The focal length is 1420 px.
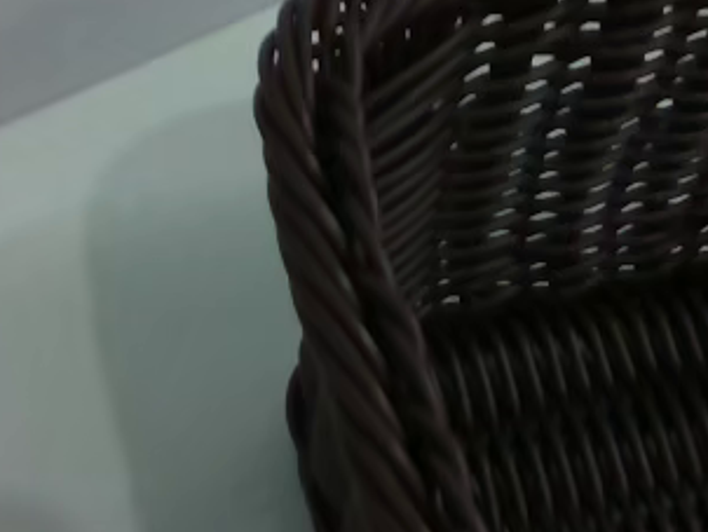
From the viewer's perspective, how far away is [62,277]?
0.365 meters

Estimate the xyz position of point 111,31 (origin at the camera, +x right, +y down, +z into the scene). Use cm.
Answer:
(-6.2, -6.0, 36.3)

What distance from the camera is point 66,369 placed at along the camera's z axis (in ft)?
1.172

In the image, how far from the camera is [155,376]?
1.187 feet

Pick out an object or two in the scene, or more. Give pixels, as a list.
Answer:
- basket [345, 263]

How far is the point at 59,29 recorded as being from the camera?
349mm

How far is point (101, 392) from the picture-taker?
1.171ft

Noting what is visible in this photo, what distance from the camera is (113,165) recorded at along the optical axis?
0.376 metres

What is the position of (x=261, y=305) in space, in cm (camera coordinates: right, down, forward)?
(-2.4, 1.1, 37.6)

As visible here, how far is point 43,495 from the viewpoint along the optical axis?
344 millimetres

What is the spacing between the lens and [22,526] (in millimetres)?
340
